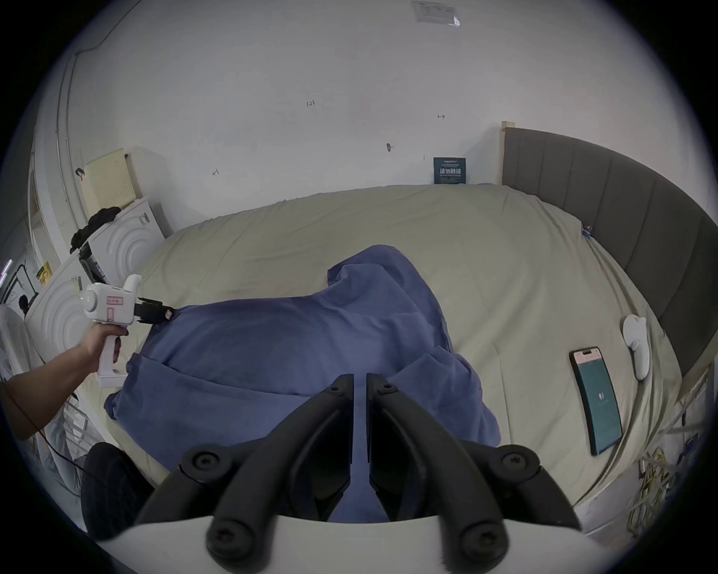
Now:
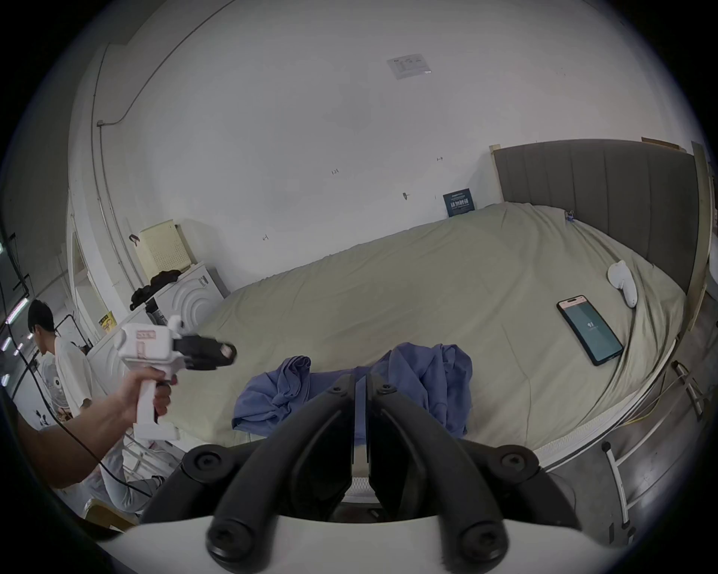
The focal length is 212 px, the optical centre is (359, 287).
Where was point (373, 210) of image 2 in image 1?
[346, 156]
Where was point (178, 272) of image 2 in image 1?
[118, 210]
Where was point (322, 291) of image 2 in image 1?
[258, 248]
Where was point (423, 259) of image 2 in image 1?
[397, 229]
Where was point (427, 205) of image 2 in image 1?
[412, 164]
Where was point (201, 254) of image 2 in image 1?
[147, 188]
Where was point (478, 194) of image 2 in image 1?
[474, 168]
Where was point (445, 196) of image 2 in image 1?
[436, 160]
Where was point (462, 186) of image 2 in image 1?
[458, 154]
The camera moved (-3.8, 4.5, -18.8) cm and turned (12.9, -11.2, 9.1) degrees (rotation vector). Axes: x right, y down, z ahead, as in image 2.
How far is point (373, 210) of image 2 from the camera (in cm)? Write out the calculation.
Match in image 1: (346, 156)
Lens distortion: too large to triangulate
Depth: about 123.0 cm
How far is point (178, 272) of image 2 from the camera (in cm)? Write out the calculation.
Match in image 1: (118, 210)
Lens distortion: too large to triangulate
Depth: about 116.3 cm
